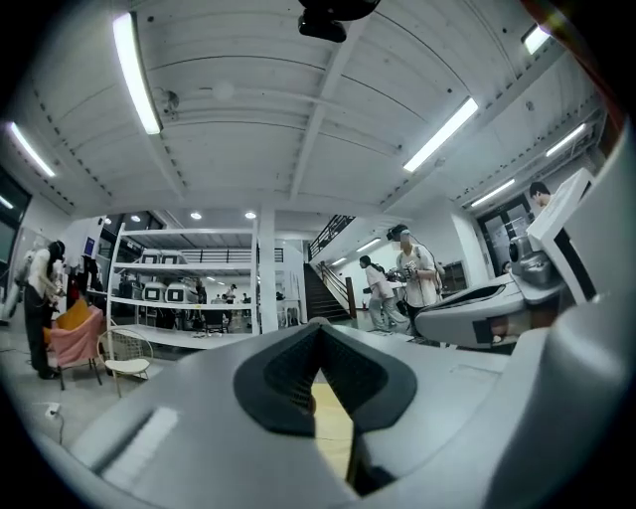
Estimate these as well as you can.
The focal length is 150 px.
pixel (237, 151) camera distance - 1.6 m
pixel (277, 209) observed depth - 2.6 m
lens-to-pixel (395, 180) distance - 2.4 m
